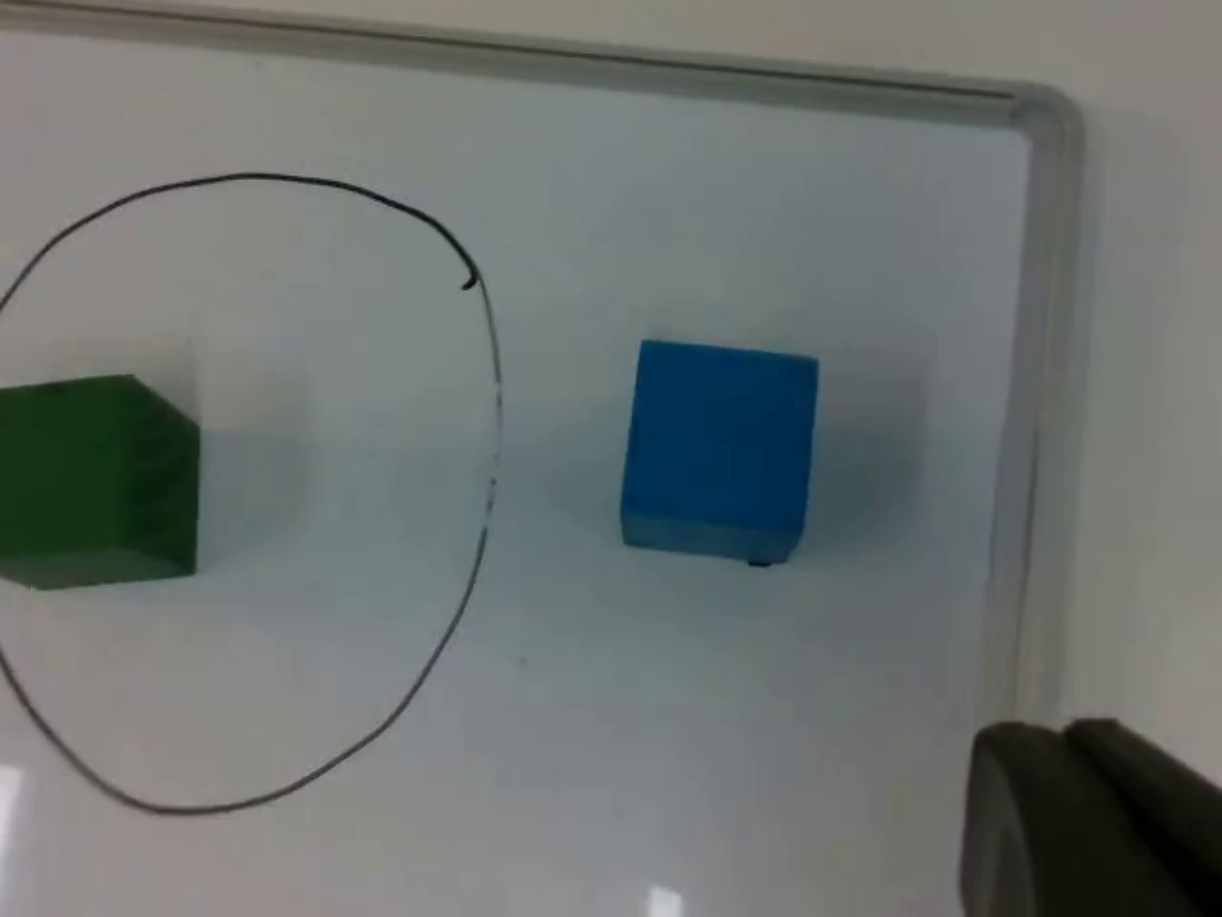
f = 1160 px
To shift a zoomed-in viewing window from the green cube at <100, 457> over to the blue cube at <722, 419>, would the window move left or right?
Right.
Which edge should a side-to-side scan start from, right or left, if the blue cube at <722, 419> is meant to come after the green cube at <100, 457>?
Left.
